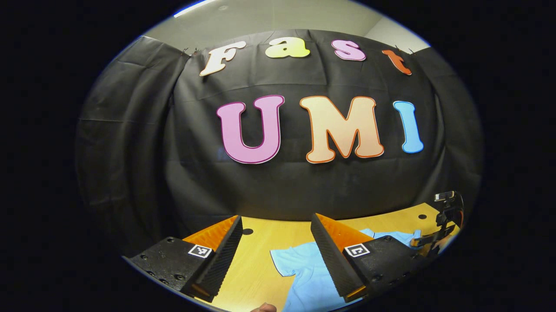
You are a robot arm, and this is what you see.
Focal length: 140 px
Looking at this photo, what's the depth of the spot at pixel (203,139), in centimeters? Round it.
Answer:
60
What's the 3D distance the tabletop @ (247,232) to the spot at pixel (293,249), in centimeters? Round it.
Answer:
21
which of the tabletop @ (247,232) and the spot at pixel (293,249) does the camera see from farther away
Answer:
tabletop @ (247,232)
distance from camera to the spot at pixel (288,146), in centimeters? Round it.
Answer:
53
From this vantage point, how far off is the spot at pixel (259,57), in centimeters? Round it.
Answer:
58
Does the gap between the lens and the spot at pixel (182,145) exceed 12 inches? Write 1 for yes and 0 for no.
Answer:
1
